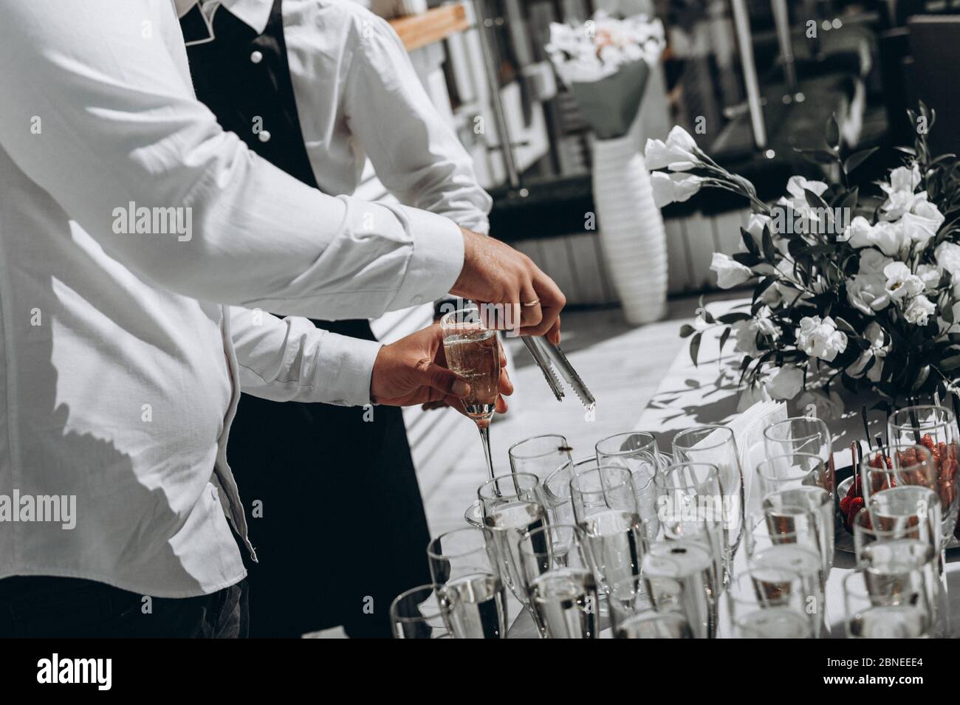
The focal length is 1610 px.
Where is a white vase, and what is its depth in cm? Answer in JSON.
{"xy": [630, 227], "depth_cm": 478.0}
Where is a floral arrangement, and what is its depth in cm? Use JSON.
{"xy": [607, 66], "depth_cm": 473.3}
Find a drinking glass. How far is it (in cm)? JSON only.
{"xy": [474, 366], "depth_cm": 199.9}
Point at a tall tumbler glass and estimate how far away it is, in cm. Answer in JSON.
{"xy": [727, 474], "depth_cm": 179.3}
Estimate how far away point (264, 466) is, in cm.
263.9
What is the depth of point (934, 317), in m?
2.066
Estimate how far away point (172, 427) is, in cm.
185.0
